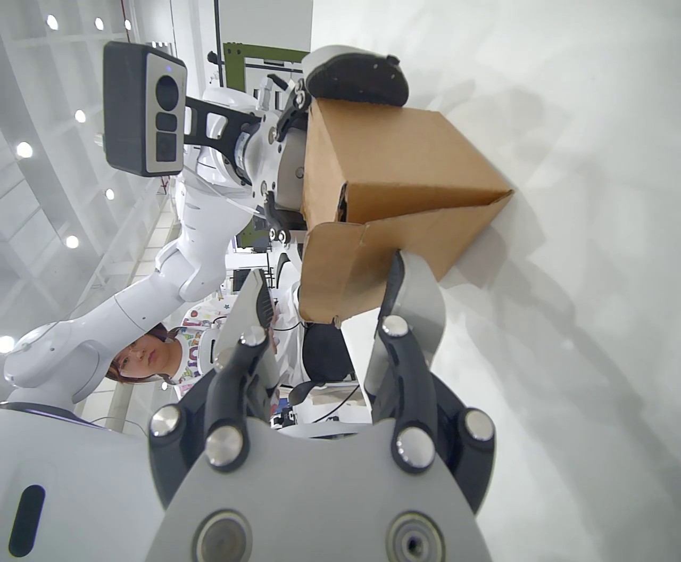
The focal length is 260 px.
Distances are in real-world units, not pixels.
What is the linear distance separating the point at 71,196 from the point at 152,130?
18.699 feet

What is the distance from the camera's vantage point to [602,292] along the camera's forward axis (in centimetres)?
9.3

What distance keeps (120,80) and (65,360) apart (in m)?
0.494

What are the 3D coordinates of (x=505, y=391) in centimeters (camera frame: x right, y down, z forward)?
(10.0, 7.3, 14.1)

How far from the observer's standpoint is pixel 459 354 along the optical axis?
17.7 cm

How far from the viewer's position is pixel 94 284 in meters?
4.222

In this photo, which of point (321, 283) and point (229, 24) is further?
point (229, 24)

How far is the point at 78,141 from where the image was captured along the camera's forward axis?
3893 millimetres

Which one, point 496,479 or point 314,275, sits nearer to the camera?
point 314,275

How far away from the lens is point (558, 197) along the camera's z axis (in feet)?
0.352

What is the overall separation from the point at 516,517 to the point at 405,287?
170 millimetres

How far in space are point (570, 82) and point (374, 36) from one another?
208 mm

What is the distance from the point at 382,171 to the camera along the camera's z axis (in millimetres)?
107

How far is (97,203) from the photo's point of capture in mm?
4340

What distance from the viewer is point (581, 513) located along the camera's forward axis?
97 millimetres

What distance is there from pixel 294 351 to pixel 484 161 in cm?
83.0

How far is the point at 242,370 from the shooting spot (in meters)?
0.073

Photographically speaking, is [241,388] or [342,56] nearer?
[241,388]

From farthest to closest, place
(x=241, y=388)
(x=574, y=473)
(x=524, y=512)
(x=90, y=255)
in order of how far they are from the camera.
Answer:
(x=90, y=255) > (x=524, y=512) > (x=574, y=473) > (x=241, y=388)

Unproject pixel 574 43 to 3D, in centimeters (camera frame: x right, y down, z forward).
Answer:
(10.0, -9.2, 9.1)

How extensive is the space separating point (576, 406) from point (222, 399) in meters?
0.146

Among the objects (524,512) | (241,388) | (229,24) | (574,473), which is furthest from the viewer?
(229,24)

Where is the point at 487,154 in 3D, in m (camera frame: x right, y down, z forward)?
(0.087, -0.064, 0.140)
